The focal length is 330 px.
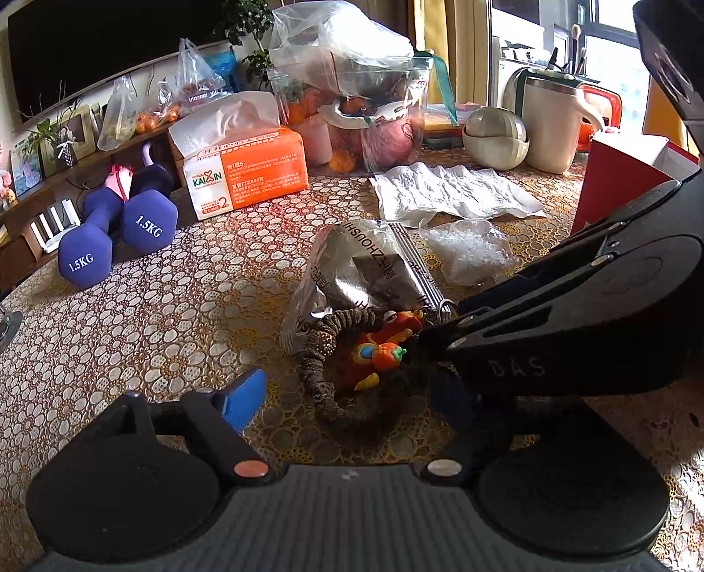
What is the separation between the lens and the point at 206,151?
0.306 meters

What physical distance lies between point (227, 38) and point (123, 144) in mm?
684

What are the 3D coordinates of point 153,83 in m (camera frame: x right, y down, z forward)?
(-0.984, -1.055, 1.195)

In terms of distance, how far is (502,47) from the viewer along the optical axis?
4.117ft

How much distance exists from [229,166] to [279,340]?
0.207 m

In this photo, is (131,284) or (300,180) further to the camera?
(300,180)

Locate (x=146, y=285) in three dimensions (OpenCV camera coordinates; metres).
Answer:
(-0.178, -0.006, 0.253)

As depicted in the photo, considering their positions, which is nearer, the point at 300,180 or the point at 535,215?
the point at 535,215

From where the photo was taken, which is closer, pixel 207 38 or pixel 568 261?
pixel 568 261

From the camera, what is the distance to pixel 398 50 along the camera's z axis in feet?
1.037

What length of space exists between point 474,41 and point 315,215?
5.110 ft

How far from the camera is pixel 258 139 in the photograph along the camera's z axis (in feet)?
1.036

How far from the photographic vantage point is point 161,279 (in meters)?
0.258

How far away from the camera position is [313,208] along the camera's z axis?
1.074ft

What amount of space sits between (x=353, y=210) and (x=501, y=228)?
0.143 meters

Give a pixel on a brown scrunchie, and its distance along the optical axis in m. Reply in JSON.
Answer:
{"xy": [326, 352], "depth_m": 0.166}

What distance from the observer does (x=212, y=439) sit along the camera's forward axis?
0.227ft

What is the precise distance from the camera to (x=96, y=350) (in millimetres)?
197
